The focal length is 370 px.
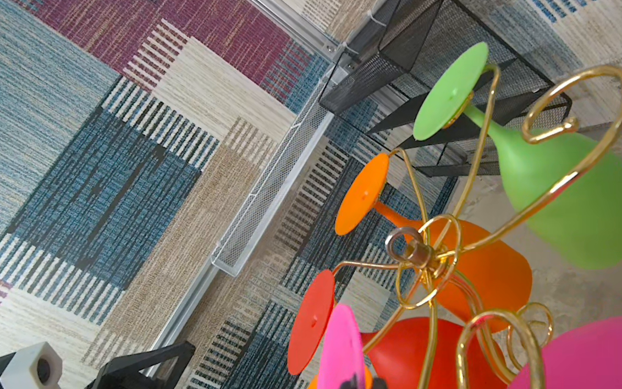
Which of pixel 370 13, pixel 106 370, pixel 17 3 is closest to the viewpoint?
pixel 106 370

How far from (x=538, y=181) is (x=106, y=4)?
827 mm

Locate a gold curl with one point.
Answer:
[527,379]

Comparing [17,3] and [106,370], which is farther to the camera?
[17,3]

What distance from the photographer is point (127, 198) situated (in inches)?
30.42

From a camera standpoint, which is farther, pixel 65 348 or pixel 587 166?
pixel 65 348

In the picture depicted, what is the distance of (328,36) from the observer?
0.825 meters

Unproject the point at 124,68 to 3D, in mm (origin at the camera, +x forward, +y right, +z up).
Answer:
(774, -353, 229)

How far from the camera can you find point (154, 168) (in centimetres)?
78.4

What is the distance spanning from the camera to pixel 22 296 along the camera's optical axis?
2.405 feet

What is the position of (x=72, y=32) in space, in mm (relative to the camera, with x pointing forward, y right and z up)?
(757, -435, 283)

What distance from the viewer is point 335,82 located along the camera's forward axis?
0.782m

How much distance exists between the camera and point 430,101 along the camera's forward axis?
277 mm

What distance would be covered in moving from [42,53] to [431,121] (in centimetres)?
77.3

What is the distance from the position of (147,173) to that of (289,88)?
333 millimetres

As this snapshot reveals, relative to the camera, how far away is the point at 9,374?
310 mm

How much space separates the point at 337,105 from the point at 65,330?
633mm

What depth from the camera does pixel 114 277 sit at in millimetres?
766
